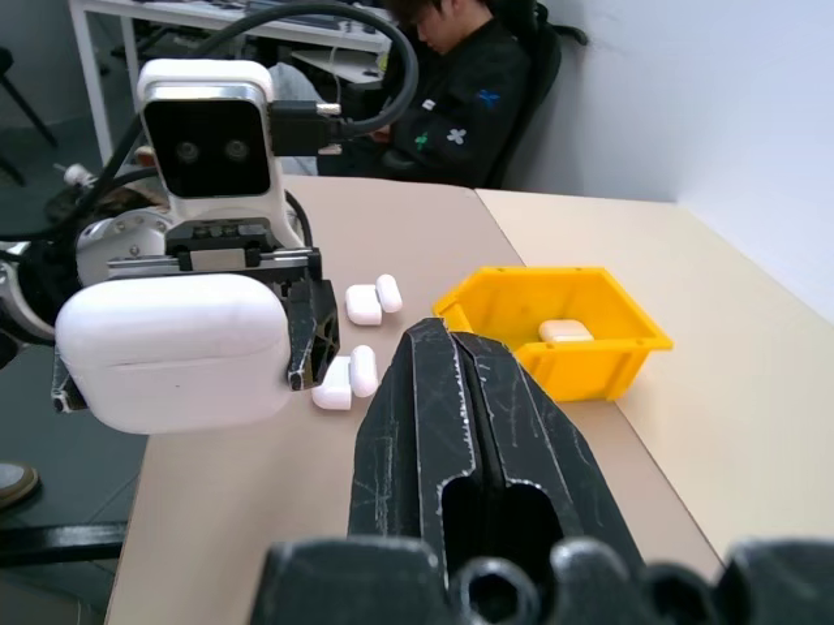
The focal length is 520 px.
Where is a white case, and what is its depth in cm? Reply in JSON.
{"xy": [166, 354], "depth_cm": 11.1}
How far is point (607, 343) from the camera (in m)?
0.407
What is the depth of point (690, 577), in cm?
4.7
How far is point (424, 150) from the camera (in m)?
1.059
